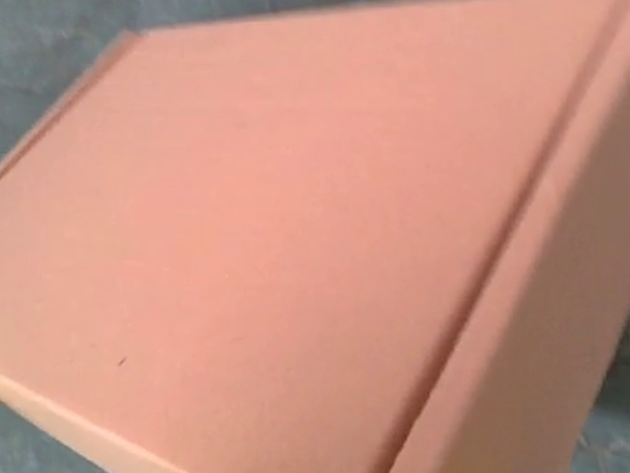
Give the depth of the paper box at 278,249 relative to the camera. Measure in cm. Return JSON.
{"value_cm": 11.2}
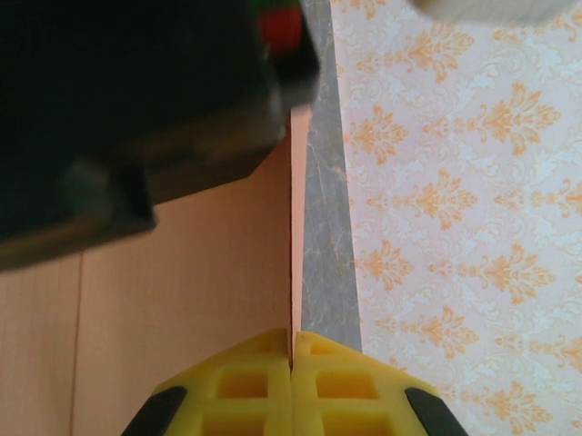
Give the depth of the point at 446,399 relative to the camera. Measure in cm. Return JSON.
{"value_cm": 39.4}
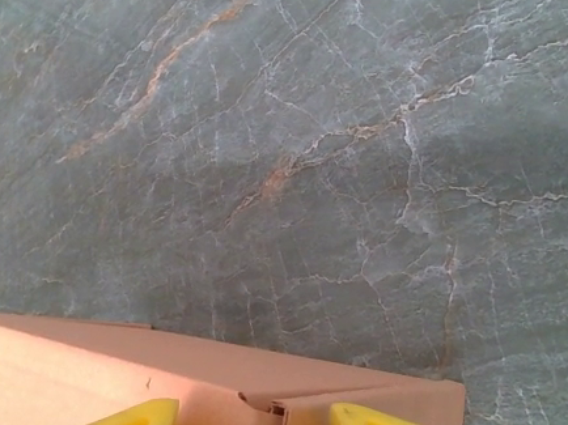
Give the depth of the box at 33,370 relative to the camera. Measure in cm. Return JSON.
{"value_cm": 12.7}
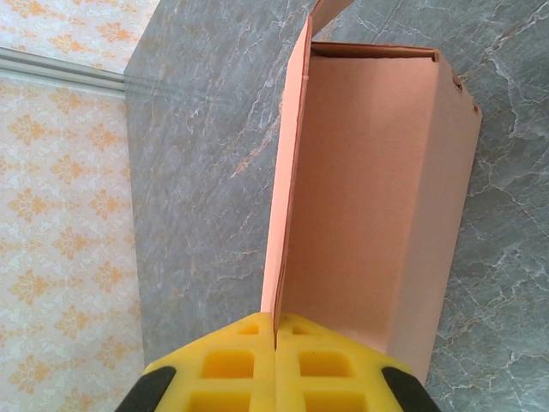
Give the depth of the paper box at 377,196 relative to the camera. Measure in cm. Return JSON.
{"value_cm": 10.6}
